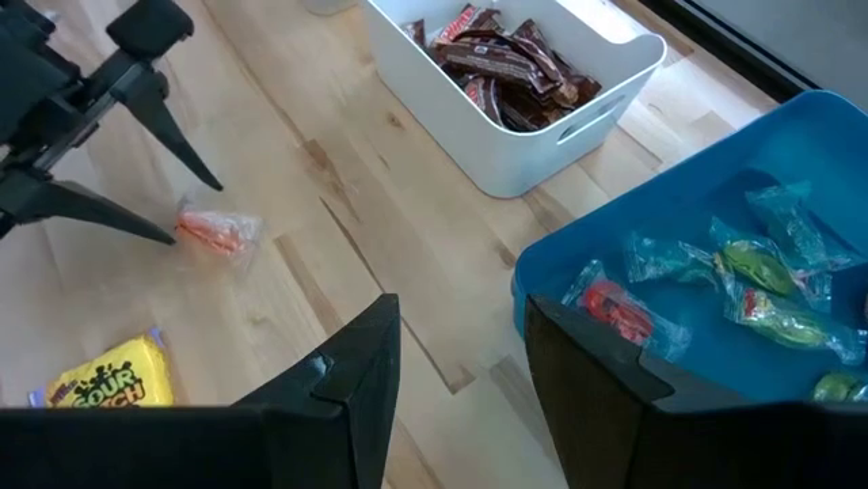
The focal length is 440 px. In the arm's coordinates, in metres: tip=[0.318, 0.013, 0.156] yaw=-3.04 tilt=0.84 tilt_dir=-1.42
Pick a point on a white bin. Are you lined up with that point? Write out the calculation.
White bin: at (507, 160)
Going straight down, the gripper lands at: (466, 405)
Error right in the picture ≈ 0.029 m
Error up in the picture ≈ 0.136 m
Picture right, in the arm's axes = (cos(yaw), sin(yaw)) = (cos(-3.04), sin(-3.04)) = (-0.995, -0.101)
Picture up, in the arm's axes = (-sin(yaw), cos(yaw)) = (0.101, -0.995)
Move = error right * picture right + error up * picture up = 0.029 * (-0.995, -0.101) + 0.136 * (0.101, -0.995) = (-0.015, -0.138) m
New position = tip + move = (0.318, 0.013) + (-0.015, -0.138) = (0.303, -0.125) m
Length of the move = sqrt((-0.015)^2 + (-0.138)^2) = 0.139 m
Lined up (within 0.02 m)? 0.139 >= 0.02, so no
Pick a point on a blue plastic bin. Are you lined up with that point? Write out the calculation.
Blue plastic bin: at (803, 143)
Going straight down, the gripper lands at: (466, 405)
Error right in the picture ≈ 0.240 m
Error up in the picture ≈ 0.167 m
Picture right, in the arm's axes = (cos(yaw), sin(yaw)) = (cos(-3.04), sin(-3.04)) = (-0.995, -0.101)
Picture up, in the arm's axes = (-sin(yaw), cos(yaw)) = (0.101, -0.995)
Move = error right * picture right + error up * picture up = 0.240 * (-0.995, -0.101) + 0.167 * (0.101, -0.995) = (-0.222, -0.190) m
New position = tip + move = (0.318, 0.013) + (-0.222, -0.190) = (0.096, -0.177) m
Length of the move = sqrt((-0.222)^2 + (-0.190)^2) = 0.292 m
Lined up (within 0.02 m)? 0.292 >= 0.02, so no
